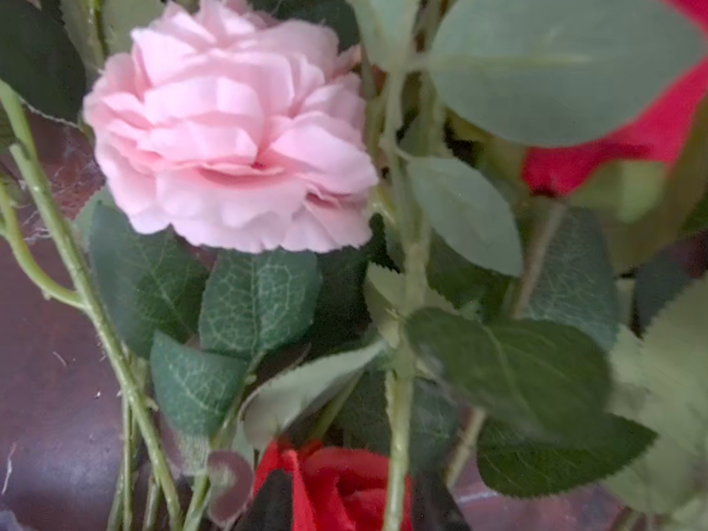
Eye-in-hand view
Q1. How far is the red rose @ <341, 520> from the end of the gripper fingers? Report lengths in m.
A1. Right now, the red rose @ <341, 520> is 0.043 m from the gripper tips.

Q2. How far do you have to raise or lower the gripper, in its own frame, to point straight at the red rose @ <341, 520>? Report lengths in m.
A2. The up/down move of the end effector in its own frame that lines it up with the red rose @ <341, 520> is 0.039 m down.

